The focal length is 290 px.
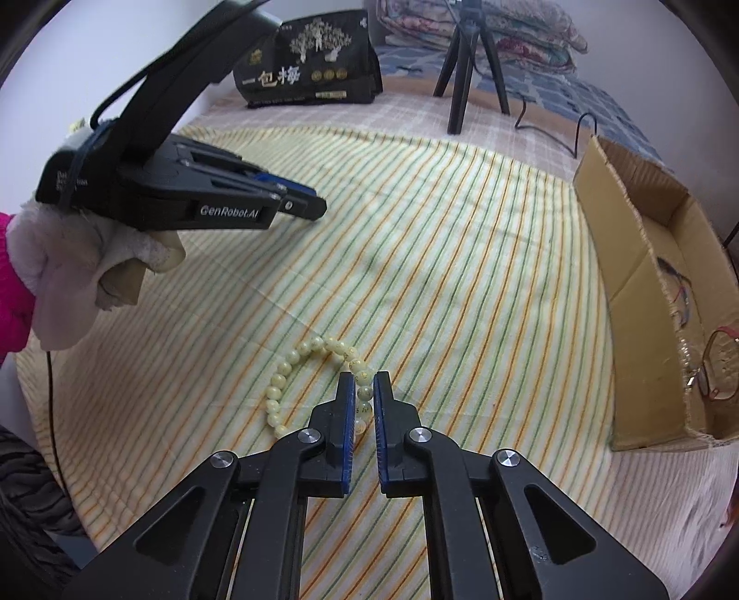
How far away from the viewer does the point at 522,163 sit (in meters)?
0.223

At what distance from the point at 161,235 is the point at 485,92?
1.669ft

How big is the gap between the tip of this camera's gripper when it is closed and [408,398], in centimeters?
2.3

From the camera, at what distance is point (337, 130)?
0.887 feet

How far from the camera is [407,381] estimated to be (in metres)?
0.139

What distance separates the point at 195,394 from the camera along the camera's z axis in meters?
0.144

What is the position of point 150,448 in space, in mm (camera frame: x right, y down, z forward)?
(-137, 91, 127)

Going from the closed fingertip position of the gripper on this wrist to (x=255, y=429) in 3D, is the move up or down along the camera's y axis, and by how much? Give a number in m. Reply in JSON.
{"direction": "down", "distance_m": 0.028}

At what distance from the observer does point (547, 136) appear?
26.8 cm

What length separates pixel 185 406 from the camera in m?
0.141

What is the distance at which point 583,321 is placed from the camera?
0.468 feet

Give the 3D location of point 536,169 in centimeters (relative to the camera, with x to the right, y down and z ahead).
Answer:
(17.0, -13.5, 21.9)

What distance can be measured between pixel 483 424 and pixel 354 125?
1.047 ft

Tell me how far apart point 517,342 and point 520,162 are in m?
0.200

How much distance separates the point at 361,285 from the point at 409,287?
0.093ft

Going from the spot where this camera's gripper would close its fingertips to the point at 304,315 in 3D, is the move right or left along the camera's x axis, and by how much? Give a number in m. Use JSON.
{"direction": "left", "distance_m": 0.036}

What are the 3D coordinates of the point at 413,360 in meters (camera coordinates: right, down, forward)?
(0.026, 0.028, 0.144)

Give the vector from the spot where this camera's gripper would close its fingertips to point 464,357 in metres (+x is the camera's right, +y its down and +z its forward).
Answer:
(0.052, -0.009, 0.013)

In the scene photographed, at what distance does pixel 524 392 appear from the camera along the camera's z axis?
0.422 ft

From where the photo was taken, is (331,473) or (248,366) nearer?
(331,473)

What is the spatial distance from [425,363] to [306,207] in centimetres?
12.3

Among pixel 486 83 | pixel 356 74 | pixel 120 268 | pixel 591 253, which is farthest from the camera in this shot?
pixel 486 83

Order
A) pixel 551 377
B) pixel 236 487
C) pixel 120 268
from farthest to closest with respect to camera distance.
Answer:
pixel 551 377 > pixel 120 268 > pixel 236 487

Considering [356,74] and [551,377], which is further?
[356,74]

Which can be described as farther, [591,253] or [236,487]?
[591,253]

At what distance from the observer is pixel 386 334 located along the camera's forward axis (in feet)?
0.503
